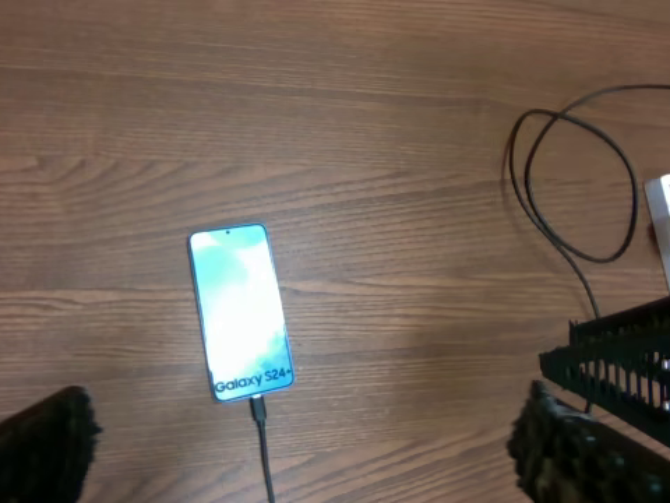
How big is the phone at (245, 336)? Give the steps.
True size ≈ 15.6 cm
Edge pixels: (227, 228), (255, 395)
Size in pixels = √((255 - 227)² + (395 - 228)²) = 169 px
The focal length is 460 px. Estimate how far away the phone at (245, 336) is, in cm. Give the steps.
Depth = focal length × true size / size in pixels = 460 × 15.6 / 169 = 42.5 cm
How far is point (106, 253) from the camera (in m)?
0.409
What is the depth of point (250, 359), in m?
0.416
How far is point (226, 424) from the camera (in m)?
0.407
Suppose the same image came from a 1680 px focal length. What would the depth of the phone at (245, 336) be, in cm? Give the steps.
Depth = focal length × true size / size in pixels = 1680 × 15.6 / 169 = 155.1 cm
